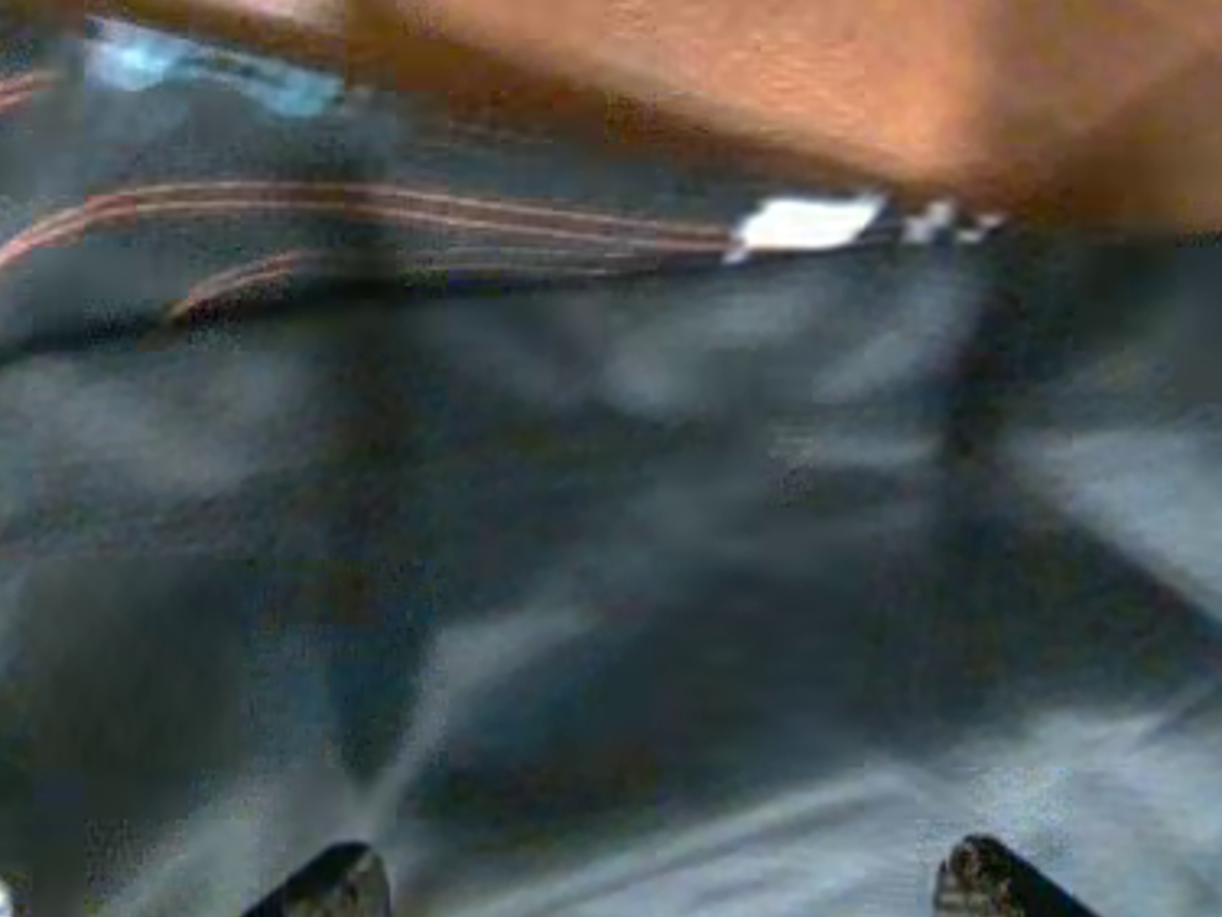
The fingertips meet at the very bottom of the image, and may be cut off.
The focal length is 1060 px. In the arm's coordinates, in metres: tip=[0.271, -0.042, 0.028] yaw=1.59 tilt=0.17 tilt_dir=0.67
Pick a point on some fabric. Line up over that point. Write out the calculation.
Fabric: pixel (277, 489)
Where the gripper would land: (626, 632)
Error right in the image ≈ -0.038 m
Error up in the image ≈ 0.021 m
Image right, in the arm's axes = (cos(yaw), sin(yaw)) = (cos(1.59), sin(1.59)) = (-0.019, 1.000)
Image up, in the arm's axes = (-sin(yaw), cos(yaw)) = (-1.000, -0.019)
Move = error right · image right + error up · image up = -0.038 · (-0.019, 1.000) + 0.021 · (-1.000, -0.019) = (-0.020, -0.038) m
Goal = tip + move = (0.271, -0.042) + (-0.020, -0.038) = (0.251, -0.080) m
Length of the move = √((-0.020)² + (-0.038)²) = 0.043 m
Lined up before the move (within 0.02 m)? 0.043 ≥ 0.02, so no
